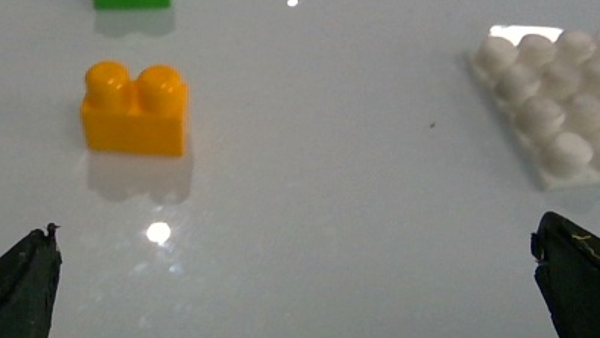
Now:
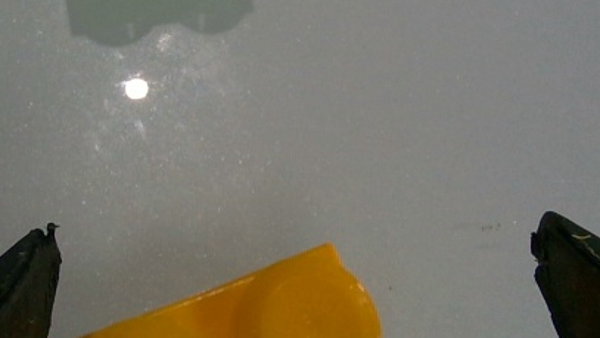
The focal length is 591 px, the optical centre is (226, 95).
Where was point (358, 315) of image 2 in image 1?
[161, 68]
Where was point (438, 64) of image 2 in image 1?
[247, 53]
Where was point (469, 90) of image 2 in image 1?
[258, 63]
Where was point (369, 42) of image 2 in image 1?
[219, 43]
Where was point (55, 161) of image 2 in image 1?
[80, 69]
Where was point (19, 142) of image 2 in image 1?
[67, 62]
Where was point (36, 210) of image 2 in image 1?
[69, 83]
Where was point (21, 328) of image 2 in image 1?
on the gripper
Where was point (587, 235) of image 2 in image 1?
on the gripper
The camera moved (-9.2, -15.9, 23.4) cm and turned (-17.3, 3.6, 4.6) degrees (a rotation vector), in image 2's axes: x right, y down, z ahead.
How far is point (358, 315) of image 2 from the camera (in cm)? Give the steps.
Same point in image 1: (161, 68)
Lens distortion: small
With the camera's turn undone = (161, 68) rotated by (17.3, -3.6, -4.6) degrees = (108, -113)
Disparity in y = -113 - 315 = -428 px
Pixels from centre = -113 - 95 = -208 px
Depth = (focal length · move down - pixels from centre · move ahead) / disparity = (591 · (-15.9) - (-208) · 23.4) / (-428) = (-9396.9 - (-4867.2)) / (-428) = -4529.7 / (-428) = 10.6 cm
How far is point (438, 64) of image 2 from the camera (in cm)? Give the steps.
Same point in image 1: (247, 53)
Lens distortion: small
With the camera's turn undone = (247, 53) rotated by (17.3, -3.6, -4.6) degrees = (199, -136)
Disparity in x = 199 - 438 = -239 px
Pixels from centre = 199 - 226 = -27 px
Depth = (focal length · move right - pixels from centre · move ahead) / disparity = (591 · (-9.2) - (-27) · 23.4) / (-239) = (-5437.2 - (-631.8)) / (-239) = -4805.4 / (-239) = 20.1 cm
